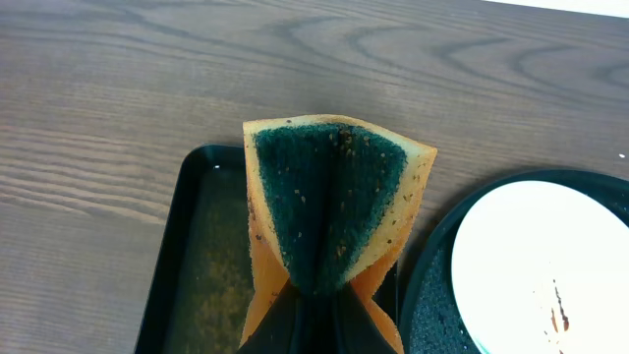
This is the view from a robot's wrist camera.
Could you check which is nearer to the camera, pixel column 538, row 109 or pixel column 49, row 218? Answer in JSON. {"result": "pixel column 49, row 218"}
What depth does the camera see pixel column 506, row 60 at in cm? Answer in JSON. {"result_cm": 38.4}
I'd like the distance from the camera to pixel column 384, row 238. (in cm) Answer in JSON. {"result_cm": 8.4}
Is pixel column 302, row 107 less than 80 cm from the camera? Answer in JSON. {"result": true}
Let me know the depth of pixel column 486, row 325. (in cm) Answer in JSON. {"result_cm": 26.8}
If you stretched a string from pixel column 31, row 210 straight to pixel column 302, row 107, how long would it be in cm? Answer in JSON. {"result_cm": 27.3}
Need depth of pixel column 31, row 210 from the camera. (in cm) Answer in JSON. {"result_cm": 28.9}
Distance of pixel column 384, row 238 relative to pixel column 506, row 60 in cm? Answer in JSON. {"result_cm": 40.0}
